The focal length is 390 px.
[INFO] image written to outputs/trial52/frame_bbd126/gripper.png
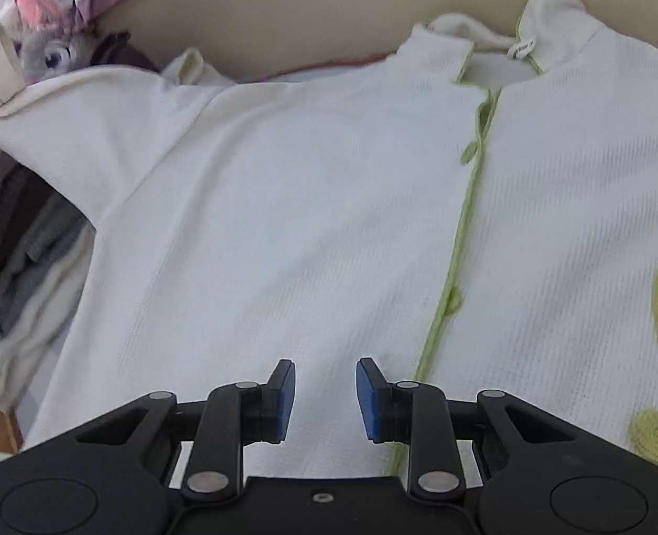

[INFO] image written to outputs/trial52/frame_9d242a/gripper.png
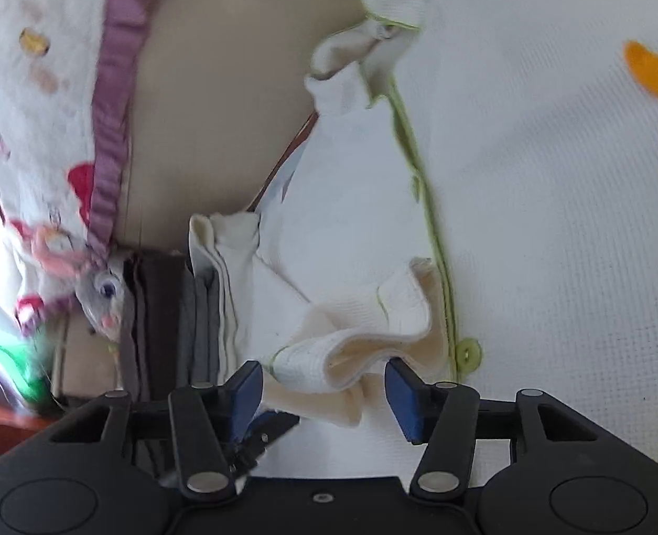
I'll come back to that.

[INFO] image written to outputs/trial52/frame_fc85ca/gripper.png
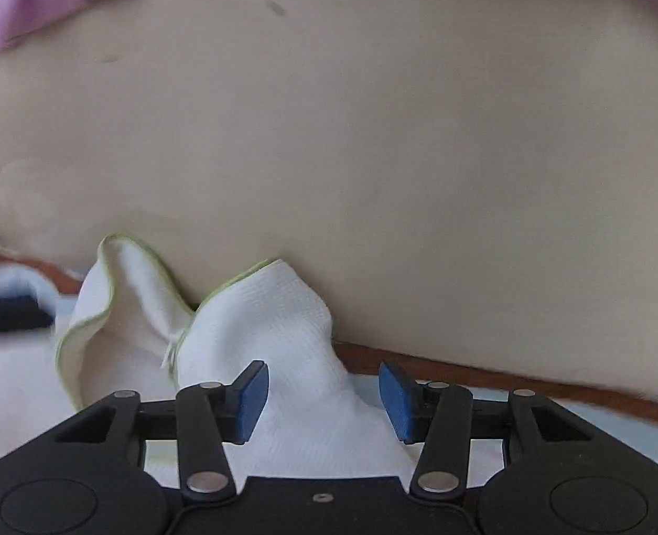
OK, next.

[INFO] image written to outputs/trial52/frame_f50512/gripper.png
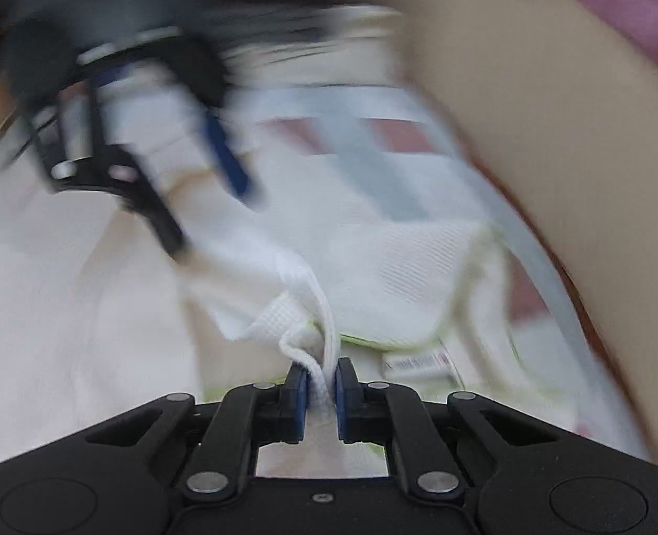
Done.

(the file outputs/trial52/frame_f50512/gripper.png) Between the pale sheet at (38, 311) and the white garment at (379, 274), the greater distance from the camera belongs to the white garment.
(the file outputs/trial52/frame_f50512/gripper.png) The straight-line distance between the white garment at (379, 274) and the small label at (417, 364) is 0.067 m.
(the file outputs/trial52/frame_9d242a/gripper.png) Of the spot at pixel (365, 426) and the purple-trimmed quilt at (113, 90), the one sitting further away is the purple-trimmed quilt at (113, 90).
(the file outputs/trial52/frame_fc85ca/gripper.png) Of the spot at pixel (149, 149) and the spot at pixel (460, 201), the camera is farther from the spot at pixel (149, 149).
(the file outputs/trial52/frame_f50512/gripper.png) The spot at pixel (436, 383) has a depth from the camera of 0.234 m.
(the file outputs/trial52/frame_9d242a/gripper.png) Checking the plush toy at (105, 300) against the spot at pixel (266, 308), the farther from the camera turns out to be the plush toy at (105, 300).
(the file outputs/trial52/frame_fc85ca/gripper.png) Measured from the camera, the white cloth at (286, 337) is 0.196 m away.
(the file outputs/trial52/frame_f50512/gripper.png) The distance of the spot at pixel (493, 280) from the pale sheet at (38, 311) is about 0.317 m.
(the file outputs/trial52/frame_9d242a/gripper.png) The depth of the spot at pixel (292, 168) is 0.476 m.
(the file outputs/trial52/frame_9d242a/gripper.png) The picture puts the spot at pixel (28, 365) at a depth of 0.762 m.
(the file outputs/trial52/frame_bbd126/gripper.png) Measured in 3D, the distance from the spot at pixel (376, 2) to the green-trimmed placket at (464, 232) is 0.308 m.
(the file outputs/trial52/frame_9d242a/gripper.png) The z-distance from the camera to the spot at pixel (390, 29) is 0.285 m.
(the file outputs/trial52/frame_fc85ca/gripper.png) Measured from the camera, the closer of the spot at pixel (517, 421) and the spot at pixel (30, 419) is the spot at pixel (517, 421).
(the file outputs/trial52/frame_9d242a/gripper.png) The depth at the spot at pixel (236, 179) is 0.569 m.
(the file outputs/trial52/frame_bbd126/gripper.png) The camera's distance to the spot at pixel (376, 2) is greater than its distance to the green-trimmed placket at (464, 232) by 0.148 m.
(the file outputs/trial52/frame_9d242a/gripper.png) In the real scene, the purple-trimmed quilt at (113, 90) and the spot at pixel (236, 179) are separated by 0.240 m, point to point.
